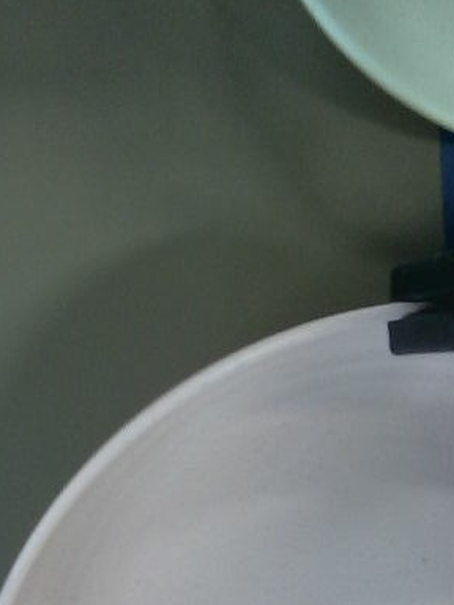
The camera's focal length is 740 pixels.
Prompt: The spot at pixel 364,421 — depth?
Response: roughly 19.6 centimeters

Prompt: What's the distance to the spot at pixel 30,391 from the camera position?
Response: roughly 22.1 centimeters

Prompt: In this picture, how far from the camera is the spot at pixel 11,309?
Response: roughly 22.0 centimeters

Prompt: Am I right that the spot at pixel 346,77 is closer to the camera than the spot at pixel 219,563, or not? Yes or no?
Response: no

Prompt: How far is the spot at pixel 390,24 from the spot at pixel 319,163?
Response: roughly 4.4 centimeters

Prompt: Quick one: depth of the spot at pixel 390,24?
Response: roughly 22.5 centimeters

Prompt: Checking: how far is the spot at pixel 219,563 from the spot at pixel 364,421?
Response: roughly 5.5 centimeters

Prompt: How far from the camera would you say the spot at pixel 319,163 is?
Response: roughly 24.1 centimeters

